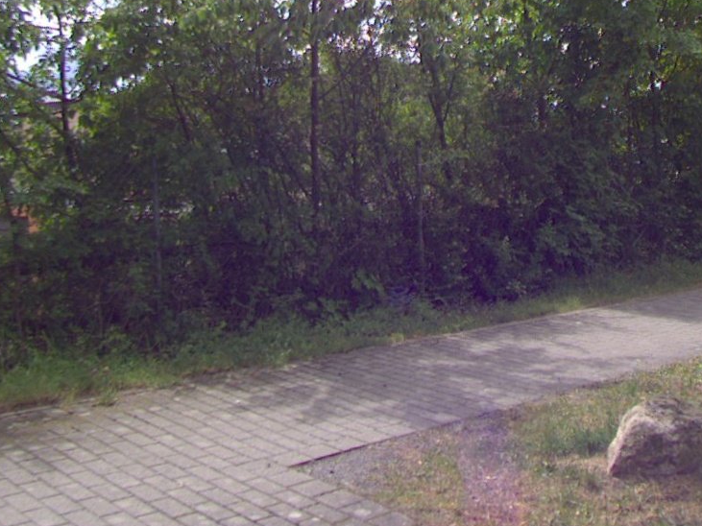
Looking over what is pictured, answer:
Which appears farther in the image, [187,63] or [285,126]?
[285,126]

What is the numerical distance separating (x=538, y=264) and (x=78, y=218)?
461 cm

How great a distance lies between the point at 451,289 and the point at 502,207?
117 centimetres

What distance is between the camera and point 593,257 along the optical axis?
34.0 feet

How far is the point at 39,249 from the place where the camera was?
21.8 ft

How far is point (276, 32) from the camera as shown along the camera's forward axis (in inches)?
271

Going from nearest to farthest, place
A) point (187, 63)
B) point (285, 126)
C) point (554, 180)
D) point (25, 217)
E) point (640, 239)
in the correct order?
point (25, 217) < point (187, 63) < point (285, 126) < point (554, 180) < point (640, 239)

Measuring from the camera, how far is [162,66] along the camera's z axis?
6.97 m

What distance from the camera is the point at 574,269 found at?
979 cm

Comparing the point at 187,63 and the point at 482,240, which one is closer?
the point at 187,63

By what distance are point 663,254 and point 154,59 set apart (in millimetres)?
6852

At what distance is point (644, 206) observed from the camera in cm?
1135

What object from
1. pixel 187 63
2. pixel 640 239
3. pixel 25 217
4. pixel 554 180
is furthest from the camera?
pixel 640 239

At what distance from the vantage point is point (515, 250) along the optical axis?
31.5ft

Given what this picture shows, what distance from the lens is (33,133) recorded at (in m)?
7.18

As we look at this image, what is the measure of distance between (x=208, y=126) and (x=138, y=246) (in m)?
1.50

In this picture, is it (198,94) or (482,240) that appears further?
(482,240)

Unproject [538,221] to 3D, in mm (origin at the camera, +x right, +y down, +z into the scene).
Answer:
(2018, -440, 10262)

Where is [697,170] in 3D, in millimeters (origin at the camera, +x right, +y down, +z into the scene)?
(4289, -1097, 11692)

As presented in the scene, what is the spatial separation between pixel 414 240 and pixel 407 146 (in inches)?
35.2

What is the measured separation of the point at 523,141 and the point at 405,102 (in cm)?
134

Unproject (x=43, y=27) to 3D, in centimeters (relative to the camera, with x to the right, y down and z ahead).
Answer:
(-229, -168, 696)

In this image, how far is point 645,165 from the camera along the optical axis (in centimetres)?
1138
